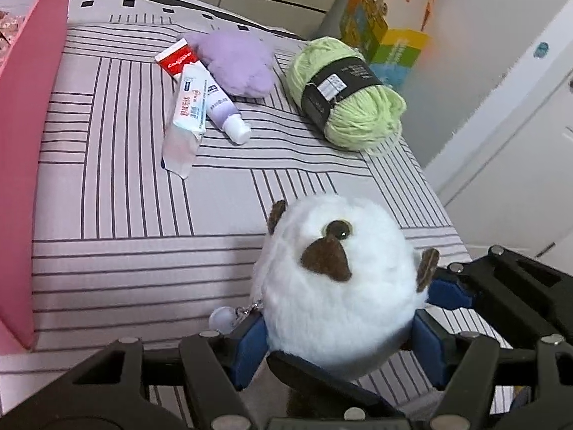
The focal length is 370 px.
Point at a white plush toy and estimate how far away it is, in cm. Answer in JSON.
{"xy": [340, 283], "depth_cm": 13.3}
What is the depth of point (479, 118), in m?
0.670
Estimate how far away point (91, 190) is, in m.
0.197
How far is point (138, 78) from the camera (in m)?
0.271
